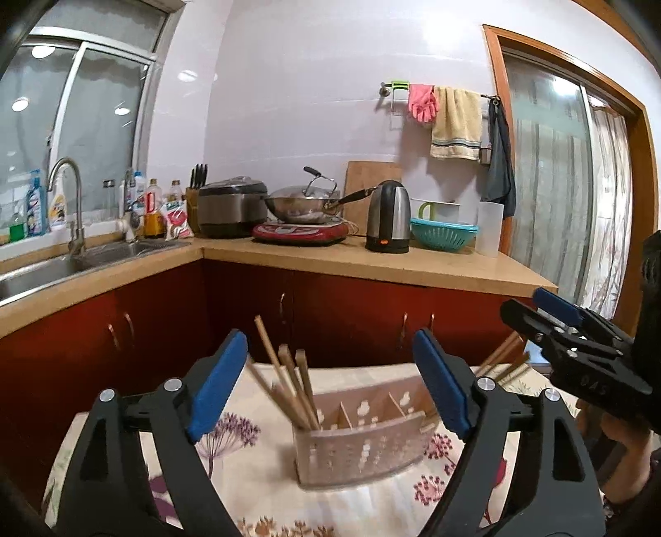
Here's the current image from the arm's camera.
Distance from camera to the floral tabletop @ (x=231, y=467): does it exceed 47 cm? Answer yes or no.
=> No
does the spot at pixel (x=470, y=115) sit further than 200 cm away from the lens
Answer yes or no.
=> No
Range to the spot at pixel (x=529, y=313) (centimeters)? Roughly is fine. Use a full sentence.
=> From the viewpoint of this photo, the spot at pixel (x=529, y=313) is 13 cm away.
Given the perforated utensil caddy @ (x=360, y=446) and the spot at pixel (x=329, y=80), return the one farther from the camera. Use a full sentence.
=> When the perforated utensil caddy @ (x=360, y=446) and the spot at pixel (x=329, y=80) are compared by camera distance, the farther is the spot at pixel (x=329, y=80).
Which object has the greater depth, the spot at pixel (x=194, y=91) or the spot at pixel (x=269, y=456)? Use a full sentence.
=> For the spot at pixel (x=194, y=91) versus the spot at pixel (x=269, y=456), the deeper object is the spot at pixel (x=194, y=91).
Work out how far the spot at pixel (x=388, y=178) is from the camera's viewpoint. Use centimeters. Roughly is fine. Use a full sentence.
=> From the viewpoint of this photo, the spot at pixel (x=388, y=178) is 109 cm away.
Tell me the distance between the camera and the spot at pixel (x=343, y=175). Use centimeters. Roughly is fine. Tell me briefly.
=> The spot at pixel (x=343, y=175) sits 117 cm from the camera.
Determine the distance from the perforated utensil caddy @ (x=360, y=446) to the floral tabletop @ (x=231, y=467). Use centimeters. Roughly is fine. Use a full sentence.
=> The perforated utensil caddy @ (x=360, y=446) and the floral tabletop @ (x=231, y=467) are 20 cm apart.
